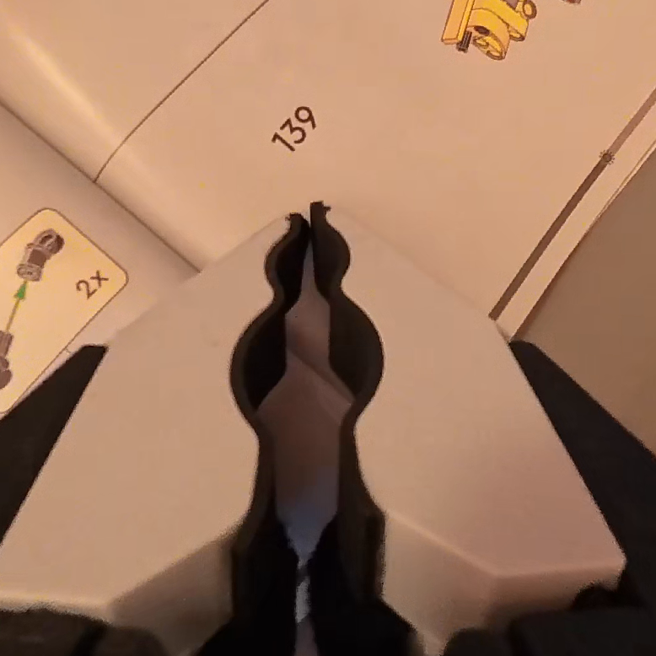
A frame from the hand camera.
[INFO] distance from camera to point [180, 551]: 6.9 cm.
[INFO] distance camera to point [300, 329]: 15.2 cm.
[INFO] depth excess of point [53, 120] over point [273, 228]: 2.6 cm.
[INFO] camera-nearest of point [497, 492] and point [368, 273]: Point [497, 492].
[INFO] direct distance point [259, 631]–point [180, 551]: 9.1 cm.
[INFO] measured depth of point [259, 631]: 15.0 cm.
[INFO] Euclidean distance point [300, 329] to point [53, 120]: 7.3 cm.
